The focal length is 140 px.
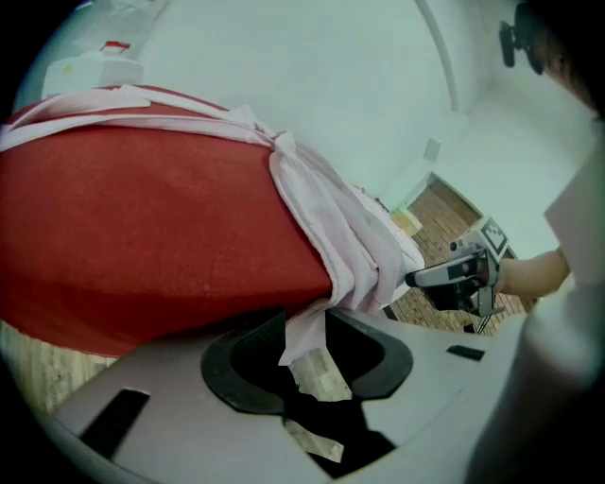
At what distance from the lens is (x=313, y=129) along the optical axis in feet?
2.22

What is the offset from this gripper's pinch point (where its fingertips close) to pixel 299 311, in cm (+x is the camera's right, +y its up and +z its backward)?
(-1.3, 0.3, 1.7)

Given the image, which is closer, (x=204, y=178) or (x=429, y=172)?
(x=204, y=178)

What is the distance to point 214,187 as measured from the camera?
88 mm

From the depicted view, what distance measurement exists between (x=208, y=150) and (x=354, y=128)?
3.143ft

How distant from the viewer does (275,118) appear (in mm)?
572

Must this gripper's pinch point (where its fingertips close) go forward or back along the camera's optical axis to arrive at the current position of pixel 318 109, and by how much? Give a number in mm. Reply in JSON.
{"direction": "forward", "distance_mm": 487}

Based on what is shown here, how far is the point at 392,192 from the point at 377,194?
20.2cm

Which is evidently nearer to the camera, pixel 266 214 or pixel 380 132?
pixel 266 214

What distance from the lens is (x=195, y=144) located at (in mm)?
108

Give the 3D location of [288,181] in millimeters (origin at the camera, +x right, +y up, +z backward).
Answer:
(-17, 54, -129)

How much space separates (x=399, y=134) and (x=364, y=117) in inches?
16.22

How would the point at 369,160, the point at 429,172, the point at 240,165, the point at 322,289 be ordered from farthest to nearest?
1. the point at 429,172
2. the point at 369,160
3. the point at 240,165
4. the point at 322,289

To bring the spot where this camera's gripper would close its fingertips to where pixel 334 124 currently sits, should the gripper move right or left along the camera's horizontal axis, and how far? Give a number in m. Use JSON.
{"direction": "right", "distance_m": 0.152}

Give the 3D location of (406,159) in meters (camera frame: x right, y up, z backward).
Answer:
(0.959, 0.769, -1.096)

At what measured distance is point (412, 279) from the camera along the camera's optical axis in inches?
7.27

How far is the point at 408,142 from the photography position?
3.096 feet

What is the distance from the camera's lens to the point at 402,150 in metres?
1.00

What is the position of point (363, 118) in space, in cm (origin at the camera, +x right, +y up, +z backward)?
(35.7, 75.9, -70.3)

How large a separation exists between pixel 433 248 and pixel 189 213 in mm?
1764

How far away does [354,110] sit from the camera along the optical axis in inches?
25.48

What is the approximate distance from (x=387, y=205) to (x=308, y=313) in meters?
1.60

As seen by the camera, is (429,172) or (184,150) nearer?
(184,150)

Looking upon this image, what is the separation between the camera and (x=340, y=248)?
4.14 inches

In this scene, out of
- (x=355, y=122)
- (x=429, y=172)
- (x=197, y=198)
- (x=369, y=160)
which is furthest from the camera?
(x=429, y=172)

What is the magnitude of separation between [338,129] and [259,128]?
663 millimetres

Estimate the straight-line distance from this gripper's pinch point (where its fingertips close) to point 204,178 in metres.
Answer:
0.13
